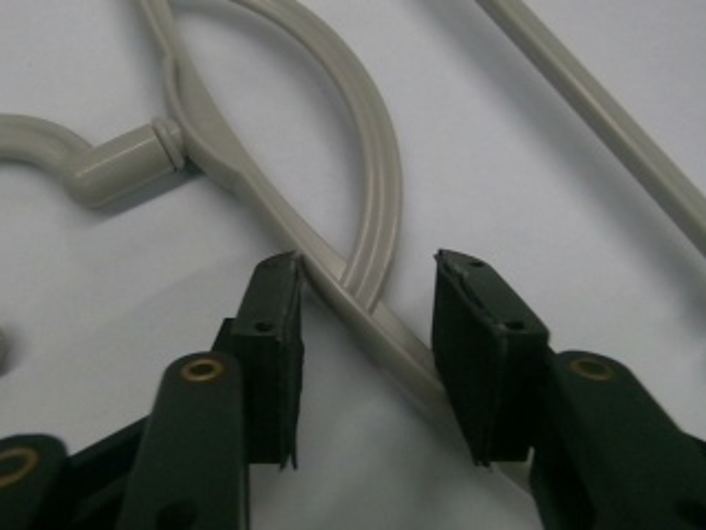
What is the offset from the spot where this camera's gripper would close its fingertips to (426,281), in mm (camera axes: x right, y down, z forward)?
(15, -2, 3)

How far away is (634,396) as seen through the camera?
6.5 cm

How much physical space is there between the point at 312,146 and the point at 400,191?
27 mm

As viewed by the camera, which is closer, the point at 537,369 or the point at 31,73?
the point at 537,369

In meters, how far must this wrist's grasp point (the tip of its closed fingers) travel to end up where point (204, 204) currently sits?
0.044

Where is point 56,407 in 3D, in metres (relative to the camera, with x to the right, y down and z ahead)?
(-0.060, 0.029, 0.092)

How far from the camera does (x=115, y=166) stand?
0.107 m

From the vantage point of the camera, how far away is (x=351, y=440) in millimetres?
101

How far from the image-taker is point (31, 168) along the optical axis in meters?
0.111

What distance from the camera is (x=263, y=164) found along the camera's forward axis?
0.122 meters

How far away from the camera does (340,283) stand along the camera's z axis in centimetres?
9.5

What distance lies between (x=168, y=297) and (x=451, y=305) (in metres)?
0.062

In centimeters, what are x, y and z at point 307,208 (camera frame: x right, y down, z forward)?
(-1.2, -1.4, 12.0)

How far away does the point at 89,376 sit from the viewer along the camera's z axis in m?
0.095

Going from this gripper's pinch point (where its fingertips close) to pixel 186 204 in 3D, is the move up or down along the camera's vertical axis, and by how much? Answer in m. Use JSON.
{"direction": "up", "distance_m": 0.021}

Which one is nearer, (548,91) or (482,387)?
(482,387)

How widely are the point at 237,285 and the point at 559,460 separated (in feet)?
0.230

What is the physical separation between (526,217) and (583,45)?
0.235ft

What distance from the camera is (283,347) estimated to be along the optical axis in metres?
0.069

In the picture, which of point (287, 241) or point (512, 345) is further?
point (287, 241)

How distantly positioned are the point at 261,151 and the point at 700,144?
0.131m

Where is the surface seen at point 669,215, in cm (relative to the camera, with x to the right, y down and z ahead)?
(8.6, -1.4, 13.5)

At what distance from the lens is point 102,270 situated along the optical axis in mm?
104

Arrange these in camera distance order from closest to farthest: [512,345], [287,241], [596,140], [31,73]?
1. [512,345]
2. [287,241]
3. [31,73]
4. [596,140]

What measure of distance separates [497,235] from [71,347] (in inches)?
4.11

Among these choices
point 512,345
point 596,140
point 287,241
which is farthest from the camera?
point 596,140

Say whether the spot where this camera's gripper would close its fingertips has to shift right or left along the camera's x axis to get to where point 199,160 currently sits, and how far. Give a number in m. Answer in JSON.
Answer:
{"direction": "left", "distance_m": 0.040}
